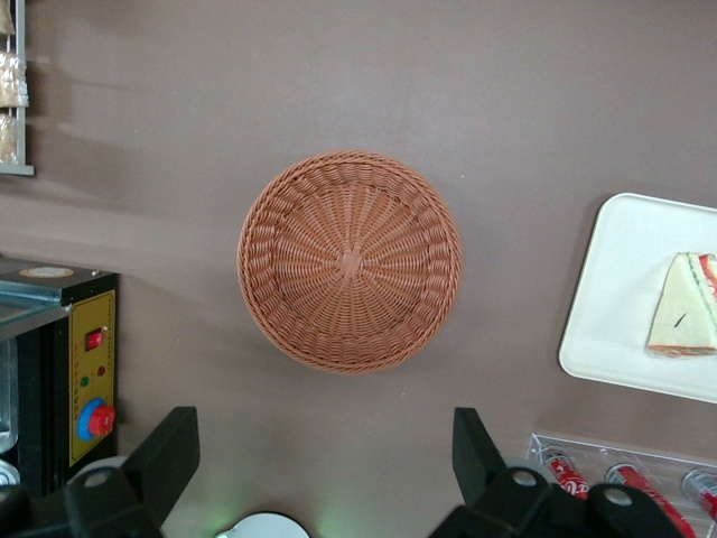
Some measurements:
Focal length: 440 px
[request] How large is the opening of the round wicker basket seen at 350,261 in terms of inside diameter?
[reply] 27 centimetres
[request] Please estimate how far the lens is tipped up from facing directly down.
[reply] 11 degrees
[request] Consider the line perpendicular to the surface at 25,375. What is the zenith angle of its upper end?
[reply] 3 degrees
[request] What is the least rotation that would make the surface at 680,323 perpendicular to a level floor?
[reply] 5 degrees
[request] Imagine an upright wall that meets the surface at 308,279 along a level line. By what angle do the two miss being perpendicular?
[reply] 4 degrees
